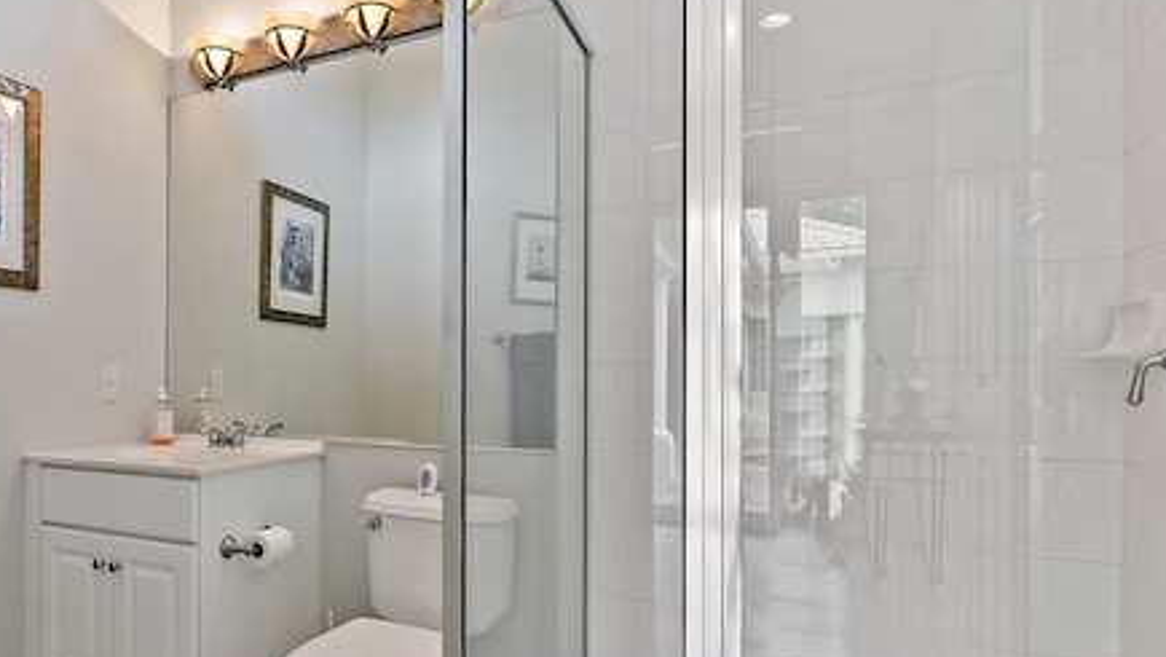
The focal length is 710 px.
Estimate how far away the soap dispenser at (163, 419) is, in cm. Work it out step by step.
Opposite edges: (162, 385), (161, 446)
Physical size ≈ 20.2 cm
Apparent size = √((162 − 161)² + (446 − 385)²) = 61 px
Depth = focal length × physical size ÷ apparent size = 710 × 20.2 ÷ 61 = 235.1 cm
